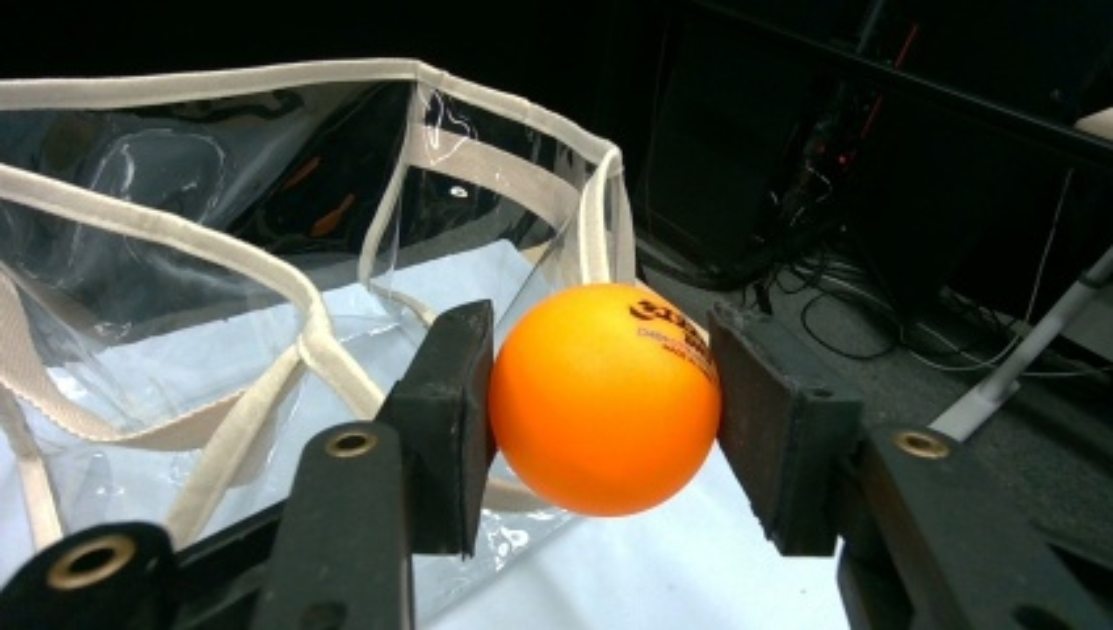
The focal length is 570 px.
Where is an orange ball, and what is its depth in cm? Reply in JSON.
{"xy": [605, 400], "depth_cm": 8.3}
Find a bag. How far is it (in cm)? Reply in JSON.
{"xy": [255, 213], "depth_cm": 31.2}
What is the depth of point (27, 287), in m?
0.201
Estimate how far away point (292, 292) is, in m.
0.175
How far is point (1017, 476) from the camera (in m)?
1.242
